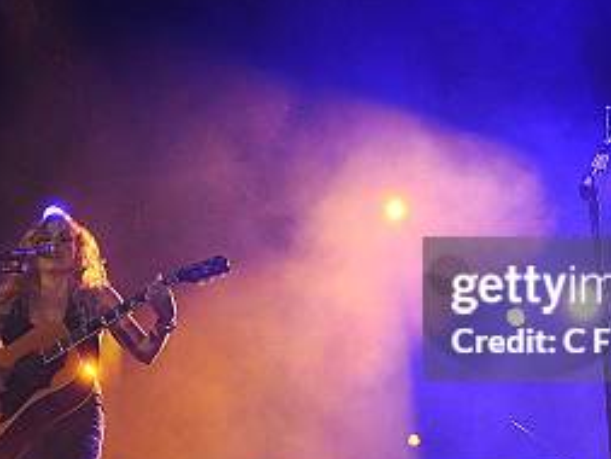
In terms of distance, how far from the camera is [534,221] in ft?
36.7

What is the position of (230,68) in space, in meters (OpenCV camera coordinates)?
(-0.75, -1.61, 10.92)

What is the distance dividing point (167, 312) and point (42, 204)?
6176 mm

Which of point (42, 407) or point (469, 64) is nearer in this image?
point (42, 407)

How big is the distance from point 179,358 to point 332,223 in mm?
2073

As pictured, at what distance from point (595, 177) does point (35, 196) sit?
7.33m

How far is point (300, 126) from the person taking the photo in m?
11.3

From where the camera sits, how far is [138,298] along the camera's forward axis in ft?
16.5

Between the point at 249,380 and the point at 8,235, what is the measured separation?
2825 millimetres

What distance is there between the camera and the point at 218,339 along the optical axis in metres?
11.3

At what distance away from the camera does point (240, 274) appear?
11313 mm

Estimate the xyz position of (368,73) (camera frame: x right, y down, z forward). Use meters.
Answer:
(0.64, -1.59, 11.14)

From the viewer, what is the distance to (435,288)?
1062 centimetres

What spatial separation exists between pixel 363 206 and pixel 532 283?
1858 millimetres

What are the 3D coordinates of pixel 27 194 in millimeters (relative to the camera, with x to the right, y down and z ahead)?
(-2775, -352, 10929)

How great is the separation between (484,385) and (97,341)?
7004 millimetres

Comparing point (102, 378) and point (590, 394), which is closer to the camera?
point (102, 378)

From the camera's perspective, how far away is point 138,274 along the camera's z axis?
37.2ft

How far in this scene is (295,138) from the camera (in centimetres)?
1130

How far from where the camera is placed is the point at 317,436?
11051 millimetres
